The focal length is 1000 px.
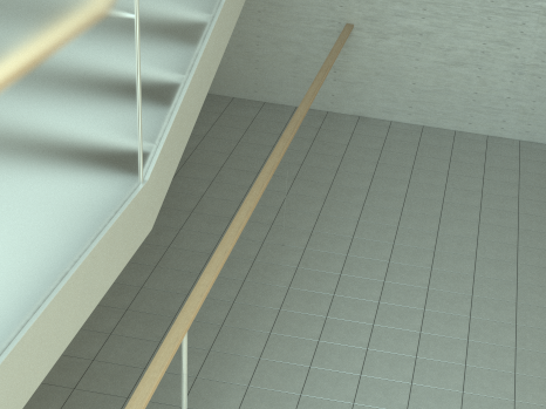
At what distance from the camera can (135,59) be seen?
418 cm

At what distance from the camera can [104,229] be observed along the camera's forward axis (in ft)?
13.1

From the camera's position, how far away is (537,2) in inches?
383

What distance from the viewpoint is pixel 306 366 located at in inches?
244

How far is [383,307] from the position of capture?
6.95 metres

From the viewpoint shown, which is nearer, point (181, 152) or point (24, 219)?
point (24, 219)

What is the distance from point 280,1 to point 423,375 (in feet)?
16.6

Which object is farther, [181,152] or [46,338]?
[181,152]

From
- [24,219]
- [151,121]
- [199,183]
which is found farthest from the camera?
[199,183]

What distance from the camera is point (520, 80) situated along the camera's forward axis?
1002 centimetres

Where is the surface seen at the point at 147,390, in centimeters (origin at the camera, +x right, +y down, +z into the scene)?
(-56, 81, 437)

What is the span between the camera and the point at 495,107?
10.2 metres

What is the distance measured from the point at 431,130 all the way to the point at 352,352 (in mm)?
4352

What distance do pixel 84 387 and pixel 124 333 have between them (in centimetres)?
65

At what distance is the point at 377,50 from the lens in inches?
402

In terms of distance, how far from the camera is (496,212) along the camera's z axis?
28.1 feet

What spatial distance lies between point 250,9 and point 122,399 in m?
5.46

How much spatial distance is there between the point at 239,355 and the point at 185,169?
297cm

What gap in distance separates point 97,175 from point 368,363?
291cm

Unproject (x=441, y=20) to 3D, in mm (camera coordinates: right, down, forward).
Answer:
(1588, -1666, 9980)

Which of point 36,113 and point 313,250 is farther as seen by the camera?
point 313,250

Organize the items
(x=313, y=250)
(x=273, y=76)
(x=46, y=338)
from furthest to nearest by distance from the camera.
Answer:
(x=273, y=76) > (x=313, y=250) > (x=46, y=338)

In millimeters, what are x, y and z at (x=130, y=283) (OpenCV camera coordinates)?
(-984, 545, 7032)
